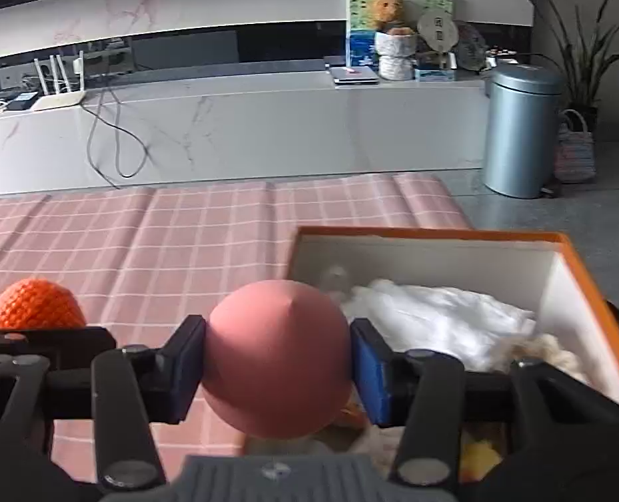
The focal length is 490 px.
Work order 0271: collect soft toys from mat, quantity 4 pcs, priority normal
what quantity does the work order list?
4 pcs
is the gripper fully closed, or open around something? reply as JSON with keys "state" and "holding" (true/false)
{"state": "open around something", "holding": true}
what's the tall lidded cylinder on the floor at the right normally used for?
It's a bin, normally used for holding rubbish.
Find the difference in distance from the camera, the crocheted fruit at [38, 309] versus the pink soft ball at [276, 359].
Depth difference is 49 millimetres.
For the log: distance between the crocheted fruit at [38, 309] and the pink soft ball at [276, 359]?
105 millimetres or so.
Which is closer: the white fluffy cloth at [446, 322], pixel [426, 62]?
Going with the white fluffy cloth at [446, 322].
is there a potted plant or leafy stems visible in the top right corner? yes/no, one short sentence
Yes, there are long green leaves in the top right corner.
The grey bin at [520, 128] closer than 900 millimetres to the lens?
No
